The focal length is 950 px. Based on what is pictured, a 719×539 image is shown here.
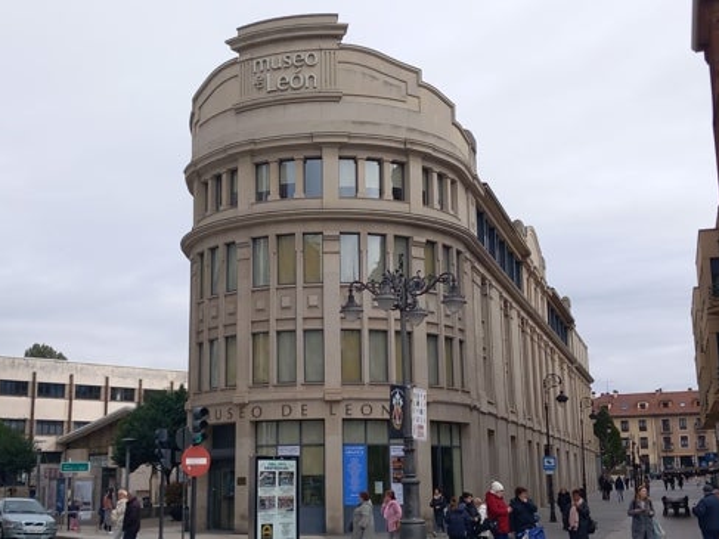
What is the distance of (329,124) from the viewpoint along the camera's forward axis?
35.9m

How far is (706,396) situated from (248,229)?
30975mm

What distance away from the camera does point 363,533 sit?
21750 mm

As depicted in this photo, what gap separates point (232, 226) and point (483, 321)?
13.5 metres

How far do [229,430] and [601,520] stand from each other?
16.6m

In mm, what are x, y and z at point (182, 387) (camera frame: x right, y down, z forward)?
(-10617, 7077, 57181)

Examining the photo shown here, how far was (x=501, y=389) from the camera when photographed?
46109mm

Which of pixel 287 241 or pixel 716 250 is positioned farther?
pixel 716 250

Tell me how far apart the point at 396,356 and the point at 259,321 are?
5275 mm

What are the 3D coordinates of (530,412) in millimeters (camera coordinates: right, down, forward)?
(10015, 8374, 55758)

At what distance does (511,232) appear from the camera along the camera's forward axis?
52356 millimetres

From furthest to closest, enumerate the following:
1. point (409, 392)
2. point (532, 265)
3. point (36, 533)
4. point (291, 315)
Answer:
point (532, 265) > point (291, 315) > point (36, 533) > point (409, 392)

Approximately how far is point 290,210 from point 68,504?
1675 cm

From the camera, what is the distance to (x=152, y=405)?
181ft

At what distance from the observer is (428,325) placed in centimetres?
3643

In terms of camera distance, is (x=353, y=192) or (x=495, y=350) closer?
(x=353, y=192)

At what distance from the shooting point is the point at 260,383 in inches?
1380

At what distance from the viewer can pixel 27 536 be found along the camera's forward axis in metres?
28.7

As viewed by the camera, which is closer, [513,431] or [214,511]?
[214,511]

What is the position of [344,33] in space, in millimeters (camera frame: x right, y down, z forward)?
(-569, -9102, 36751)

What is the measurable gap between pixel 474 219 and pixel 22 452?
149ft

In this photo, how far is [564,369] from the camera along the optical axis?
79836 millimetres

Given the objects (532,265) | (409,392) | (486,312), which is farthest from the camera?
(532,265)
